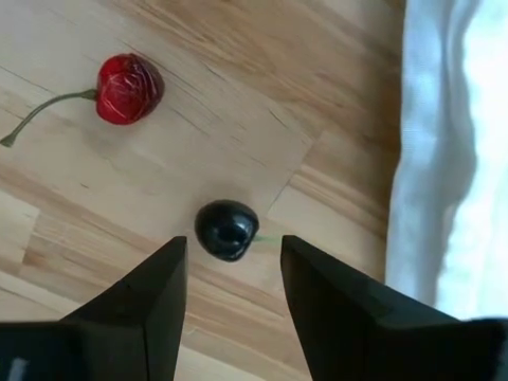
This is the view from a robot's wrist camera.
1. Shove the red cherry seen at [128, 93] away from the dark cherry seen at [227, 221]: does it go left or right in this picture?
left
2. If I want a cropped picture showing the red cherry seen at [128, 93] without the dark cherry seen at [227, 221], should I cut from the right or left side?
right
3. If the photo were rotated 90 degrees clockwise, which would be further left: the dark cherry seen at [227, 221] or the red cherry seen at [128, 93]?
the dark cherry
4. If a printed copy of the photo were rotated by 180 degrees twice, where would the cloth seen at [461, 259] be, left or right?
right
